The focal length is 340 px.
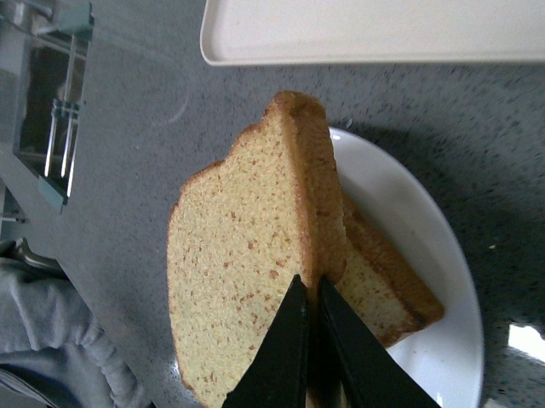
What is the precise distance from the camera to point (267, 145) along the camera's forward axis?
0.11 m

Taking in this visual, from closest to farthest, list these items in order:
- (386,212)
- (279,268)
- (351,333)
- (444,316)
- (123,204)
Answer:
(351,333) → (279,268) → (444,316) → (386,212) → (123,204)

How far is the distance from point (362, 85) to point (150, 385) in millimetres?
383

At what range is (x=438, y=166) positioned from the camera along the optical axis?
17.3 cm

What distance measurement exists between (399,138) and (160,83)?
0.32 m

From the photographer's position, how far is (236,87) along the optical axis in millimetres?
297

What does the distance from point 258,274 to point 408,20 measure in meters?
0.16

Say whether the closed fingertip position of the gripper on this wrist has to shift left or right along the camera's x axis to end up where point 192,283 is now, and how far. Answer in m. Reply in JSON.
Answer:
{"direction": "left", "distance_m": 0.050}

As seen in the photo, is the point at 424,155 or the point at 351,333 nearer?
the point at 351,333

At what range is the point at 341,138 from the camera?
184mm

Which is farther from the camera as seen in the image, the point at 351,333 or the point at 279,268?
the point at 279,268

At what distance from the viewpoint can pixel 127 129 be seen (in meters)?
0.47

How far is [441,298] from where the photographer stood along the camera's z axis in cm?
14.5

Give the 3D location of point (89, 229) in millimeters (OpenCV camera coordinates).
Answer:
(-307, 37, 566)

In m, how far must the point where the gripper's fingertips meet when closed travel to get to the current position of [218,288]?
0.06

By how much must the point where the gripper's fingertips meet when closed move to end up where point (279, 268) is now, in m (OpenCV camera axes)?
(-0.006, -0.004, 0.006)

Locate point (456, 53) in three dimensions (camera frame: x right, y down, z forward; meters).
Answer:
(0.091, -0.077, 0.166)

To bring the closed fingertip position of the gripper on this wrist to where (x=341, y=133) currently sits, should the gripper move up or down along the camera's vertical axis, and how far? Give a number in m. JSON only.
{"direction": "up", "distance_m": 0.063}

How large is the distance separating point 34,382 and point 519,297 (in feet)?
2.67

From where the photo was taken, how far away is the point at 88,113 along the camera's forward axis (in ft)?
2.00

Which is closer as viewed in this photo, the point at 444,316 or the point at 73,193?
the point at 444,316

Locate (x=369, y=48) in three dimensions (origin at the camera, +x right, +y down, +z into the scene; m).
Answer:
(0.058, -0.096, 0.202)

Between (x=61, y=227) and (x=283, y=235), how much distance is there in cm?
72.8

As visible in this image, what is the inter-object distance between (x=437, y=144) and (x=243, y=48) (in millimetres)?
192

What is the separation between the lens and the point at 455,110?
0.17 meters

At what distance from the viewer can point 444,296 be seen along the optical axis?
0.471 feet

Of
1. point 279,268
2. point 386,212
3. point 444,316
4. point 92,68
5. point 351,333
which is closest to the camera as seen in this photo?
point 351,333
